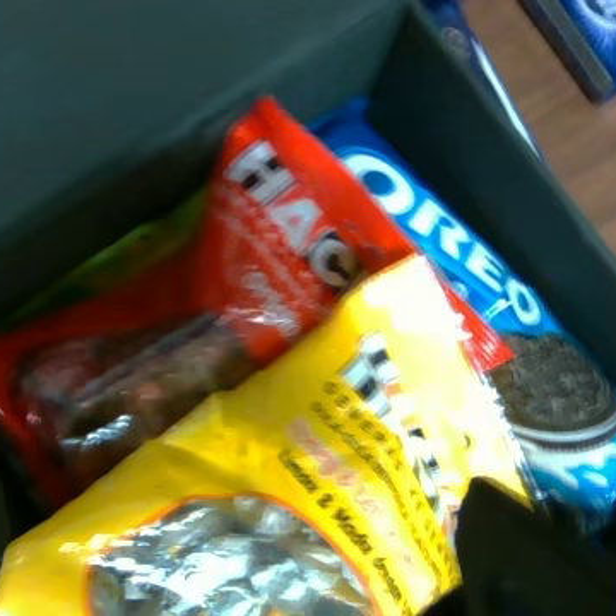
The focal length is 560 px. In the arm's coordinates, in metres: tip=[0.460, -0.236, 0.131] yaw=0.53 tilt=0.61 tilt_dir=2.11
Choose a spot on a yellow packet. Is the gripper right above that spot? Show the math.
Yellow packet: pixel (278, 512)
Spot straight below the gripper: (224, 466)
Offset right in the picture ≈ 0.014 m
Offset up in the picture ≈ -0.012 m
Picture right, in the arm's axes = (cos(yaw), sin(yaw)) = (cos(0.53), sin(0.53)) = (0.863, 0.506)
Picture up, in the arm's axes = (-sin(yaw), cos(yaw)) = (-0.506, 0.863)
Move = offset right × picture right + offset up × picture up = 0.014 × (0.863, 0.506) + (-0.012) × (-0.506, 0.863) = (0.018, -0.003) m
Target = tip + move = (0.460, -0.236) + (0.018, -0.003) = (0.478, -0.239) m
Distance to move = √(0.018² + (-0.003)²) = 0.018 m
Lined up (within 0.02 m)? 0.018 < 0.02, so yes
